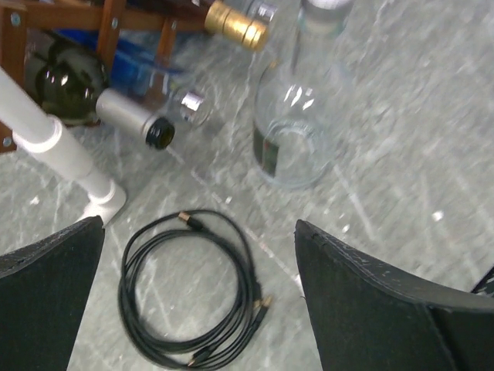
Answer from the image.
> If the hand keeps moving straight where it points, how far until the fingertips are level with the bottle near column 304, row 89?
6.2 in
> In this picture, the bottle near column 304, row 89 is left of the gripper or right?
Right
